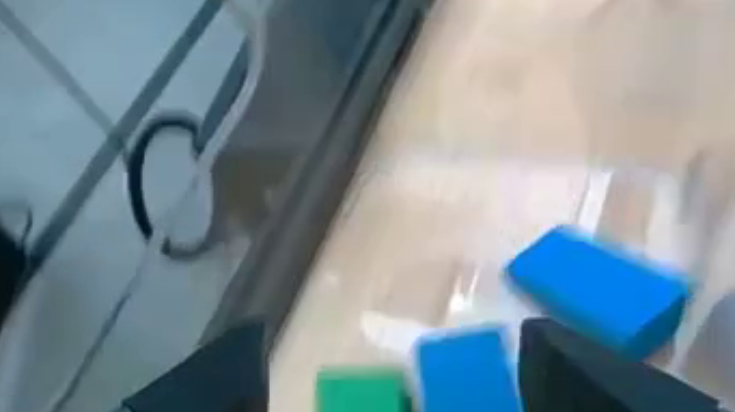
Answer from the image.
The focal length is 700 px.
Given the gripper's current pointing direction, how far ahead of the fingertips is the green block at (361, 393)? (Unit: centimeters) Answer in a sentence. In the pointing direction, the distance still to close between the jaws and the green block at (361, 393) is 10.4 cm.
